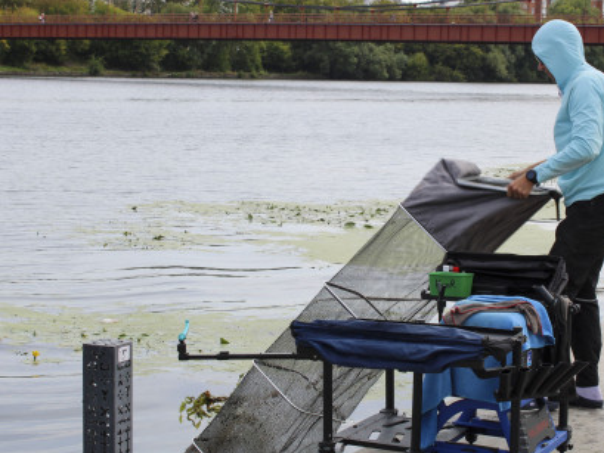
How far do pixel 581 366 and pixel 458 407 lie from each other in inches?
21.9

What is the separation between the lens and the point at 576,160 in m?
5.54

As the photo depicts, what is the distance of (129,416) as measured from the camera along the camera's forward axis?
413 centimetres

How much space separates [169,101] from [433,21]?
51.4ft

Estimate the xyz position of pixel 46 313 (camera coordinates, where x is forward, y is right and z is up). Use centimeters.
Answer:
(1127, -228, -78)

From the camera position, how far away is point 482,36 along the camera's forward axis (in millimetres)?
66473

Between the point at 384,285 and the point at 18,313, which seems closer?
the point at 384,285

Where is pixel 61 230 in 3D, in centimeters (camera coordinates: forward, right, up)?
(1760, -335, -6)

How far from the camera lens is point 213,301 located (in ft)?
38.8

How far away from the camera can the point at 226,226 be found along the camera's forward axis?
18039 millimetres

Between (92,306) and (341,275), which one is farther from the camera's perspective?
(92,306)

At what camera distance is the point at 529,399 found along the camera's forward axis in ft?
16.5

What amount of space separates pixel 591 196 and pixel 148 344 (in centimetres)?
494

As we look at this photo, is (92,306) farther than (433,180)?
Yes

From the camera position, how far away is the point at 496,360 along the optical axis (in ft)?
15.5

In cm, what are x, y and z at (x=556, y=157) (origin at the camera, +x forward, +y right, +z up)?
(550, 113, 31)

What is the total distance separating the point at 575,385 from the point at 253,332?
14.6 feet

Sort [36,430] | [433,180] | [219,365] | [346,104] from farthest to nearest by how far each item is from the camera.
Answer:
[346,104], [219,365], [36,430], [433,180]

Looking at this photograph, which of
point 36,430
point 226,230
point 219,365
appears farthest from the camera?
point 226,230

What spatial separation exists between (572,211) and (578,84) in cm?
61

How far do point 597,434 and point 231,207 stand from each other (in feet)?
50.2

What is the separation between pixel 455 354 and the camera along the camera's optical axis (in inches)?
177

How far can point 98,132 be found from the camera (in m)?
41.5
